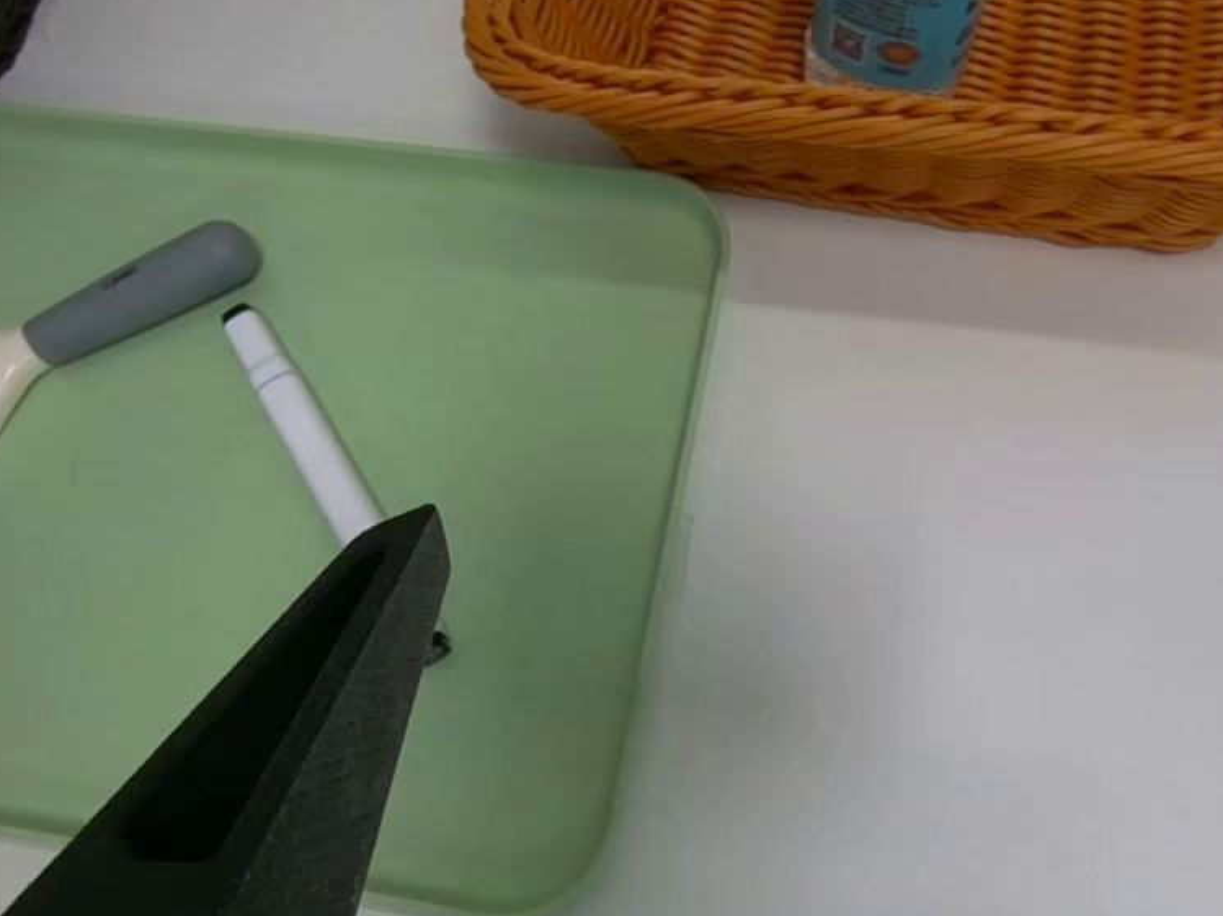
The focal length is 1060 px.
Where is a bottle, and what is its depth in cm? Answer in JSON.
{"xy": [887, 41], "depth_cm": 35.3}
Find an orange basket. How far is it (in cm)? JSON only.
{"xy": [1054, 164], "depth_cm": 31.1}
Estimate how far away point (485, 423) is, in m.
0.376
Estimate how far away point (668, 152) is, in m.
0.375
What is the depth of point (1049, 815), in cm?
32.7
